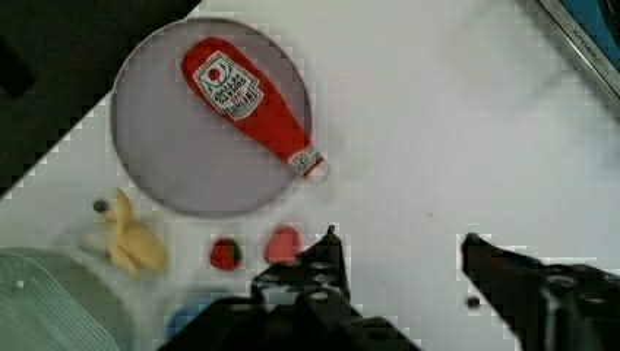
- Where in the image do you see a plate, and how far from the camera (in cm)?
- (x=160, y=160), 54.5 cm
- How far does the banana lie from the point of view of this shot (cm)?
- The banana sits about 52.6 cm away.
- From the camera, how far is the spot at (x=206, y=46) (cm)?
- That's 51.1 cm.
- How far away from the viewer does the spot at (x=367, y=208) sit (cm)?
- It's roughly 56.1 cm from the lens.
